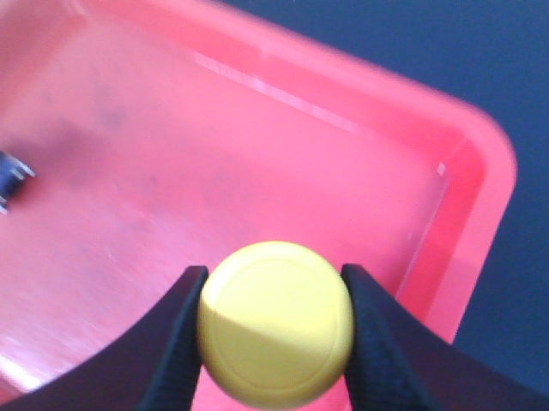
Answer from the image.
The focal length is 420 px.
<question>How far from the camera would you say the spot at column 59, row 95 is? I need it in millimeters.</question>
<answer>279mm.</answer>
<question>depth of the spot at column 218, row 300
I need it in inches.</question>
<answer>3.8in.</answer>
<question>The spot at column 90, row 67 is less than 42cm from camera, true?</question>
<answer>Yep.</answer>
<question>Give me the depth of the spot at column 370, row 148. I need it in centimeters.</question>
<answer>25.7cm.</answer>
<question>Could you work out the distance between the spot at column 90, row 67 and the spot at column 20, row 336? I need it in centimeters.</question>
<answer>17.2cm.</answer>
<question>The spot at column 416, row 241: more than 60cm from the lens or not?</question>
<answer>Nope.</answer>
